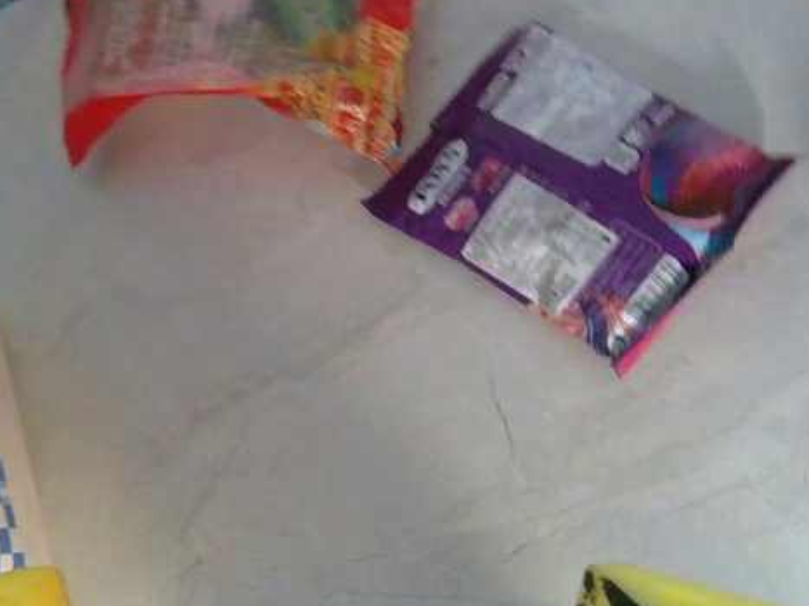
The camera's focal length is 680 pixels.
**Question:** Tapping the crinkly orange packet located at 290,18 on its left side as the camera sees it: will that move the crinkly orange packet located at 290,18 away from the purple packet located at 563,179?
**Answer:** No

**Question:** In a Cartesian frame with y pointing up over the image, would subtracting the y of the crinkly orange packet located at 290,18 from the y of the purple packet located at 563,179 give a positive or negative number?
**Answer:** Negative

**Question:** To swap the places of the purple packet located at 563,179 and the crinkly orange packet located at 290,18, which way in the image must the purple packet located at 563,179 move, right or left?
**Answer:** Left

